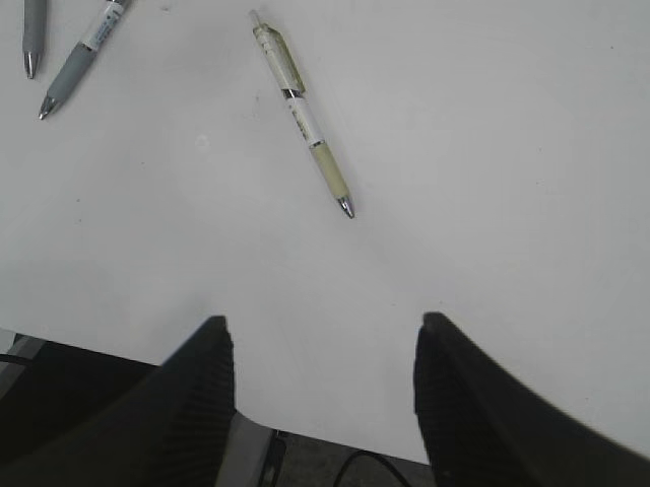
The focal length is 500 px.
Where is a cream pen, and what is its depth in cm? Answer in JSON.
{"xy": [303, 112], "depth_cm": 32.7}
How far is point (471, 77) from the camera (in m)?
0.336
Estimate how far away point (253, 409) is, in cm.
34.7
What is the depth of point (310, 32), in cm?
33.3
